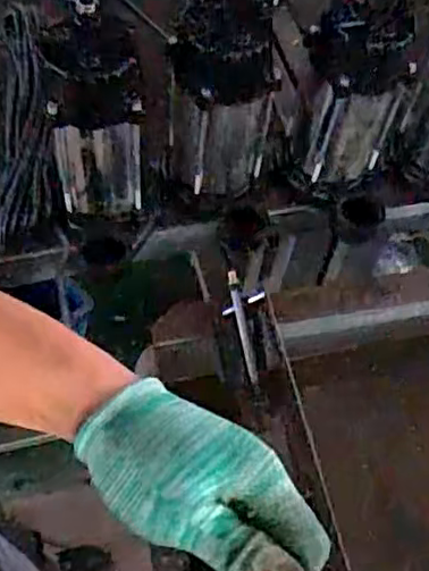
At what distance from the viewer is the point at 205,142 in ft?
2.40

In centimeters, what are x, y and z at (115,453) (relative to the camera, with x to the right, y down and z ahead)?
(-4.7, 8.0, 34.2)

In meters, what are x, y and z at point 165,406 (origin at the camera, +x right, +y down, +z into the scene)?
(-0.025, 0.060, 0.358)

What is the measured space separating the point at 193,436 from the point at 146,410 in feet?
0.09

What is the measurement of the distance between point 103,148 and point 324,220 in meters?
0.27

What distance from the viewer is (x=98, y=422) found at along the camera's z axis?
1.142 feet

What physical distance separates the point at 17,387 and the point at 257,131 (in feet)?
1.42

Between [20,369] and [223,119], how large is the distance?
1.374ft

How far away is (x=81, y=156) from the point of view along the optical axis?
0.69 meters

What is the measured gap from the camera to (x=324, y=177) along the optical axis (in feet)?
2.56

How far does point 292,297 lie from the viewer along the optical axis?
769 mm

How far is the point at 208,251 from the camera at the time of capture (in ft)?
2.62

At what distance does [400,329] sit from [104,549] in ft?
2.49

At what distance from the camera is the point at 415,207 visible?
2.752 feet

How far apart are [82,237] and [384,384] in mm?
385

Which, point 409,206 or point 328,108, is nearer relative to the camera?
point 328,108

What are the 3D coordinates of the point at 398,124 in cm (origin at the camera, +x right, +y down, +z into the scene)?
(19.6, -17.2, 74.2)

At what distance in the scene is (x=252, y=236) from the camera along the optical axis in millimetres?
790

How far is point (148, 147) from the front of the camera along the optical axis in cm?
75.3
